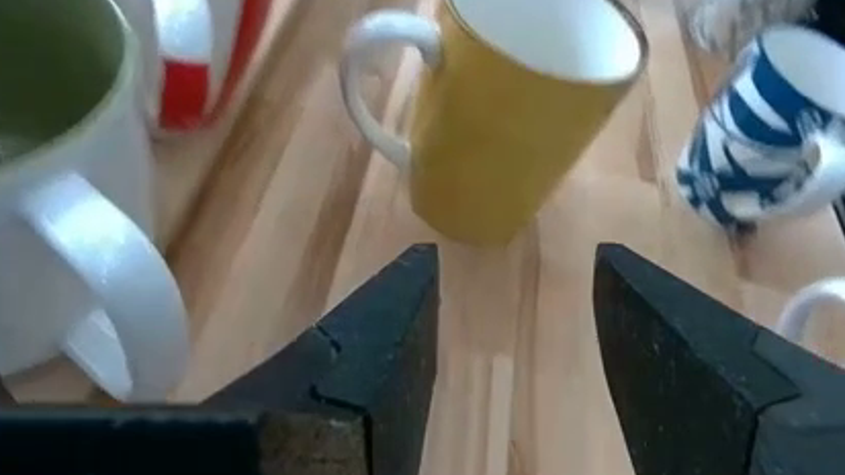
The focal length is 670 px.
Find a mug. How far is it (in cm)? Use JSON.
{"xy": [510, 93], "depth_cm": 26.3}
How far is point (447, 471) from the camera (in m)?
0.26
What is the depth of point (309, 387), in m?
0.06
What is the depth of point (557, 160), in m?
0.29
